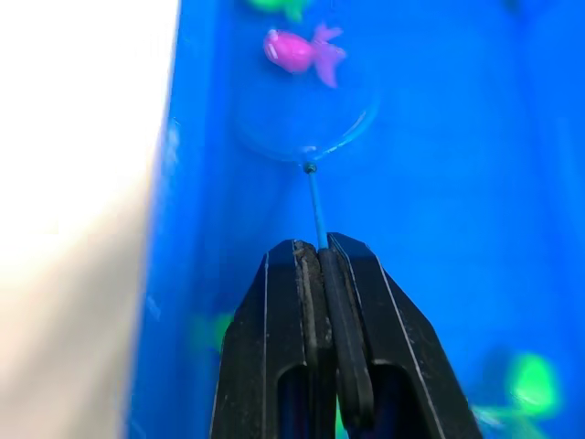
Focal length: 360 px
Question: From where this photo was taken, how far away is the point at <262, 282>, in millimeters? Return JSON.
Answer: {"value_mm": 70}

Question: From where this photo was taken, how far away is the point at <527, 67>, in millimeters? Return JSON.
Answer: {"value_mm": 177}

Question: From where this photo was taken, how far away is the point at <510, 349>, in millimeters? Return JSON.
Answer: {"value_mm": 142}

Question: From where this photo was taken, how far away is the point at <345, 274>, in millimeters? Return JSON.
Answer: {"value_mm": 72}

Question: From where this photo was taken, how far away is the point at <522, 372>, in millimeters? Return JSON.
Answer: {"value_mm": 138}

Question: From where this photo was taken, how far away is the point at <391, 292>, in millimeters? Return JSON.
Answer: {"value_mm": 66}

